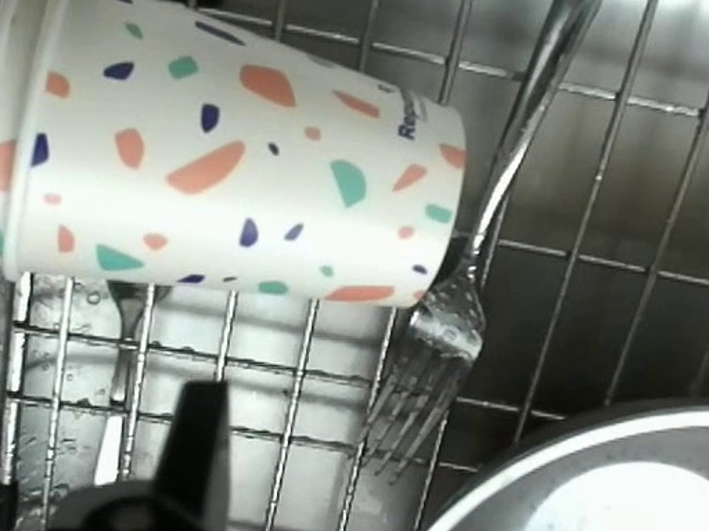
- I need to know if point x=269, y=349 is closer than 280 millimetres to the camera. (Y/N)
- N
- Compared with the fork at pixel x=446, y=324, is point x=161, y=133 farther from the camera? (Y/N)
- N
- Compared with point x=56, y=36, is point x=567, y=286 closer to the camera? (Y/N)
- N
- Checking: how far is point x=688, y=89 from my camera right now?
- 326 millimetres
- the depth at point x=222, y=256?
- 256 millimetres
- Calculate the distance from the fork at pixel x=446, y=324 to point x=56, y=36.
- 165 millimetres
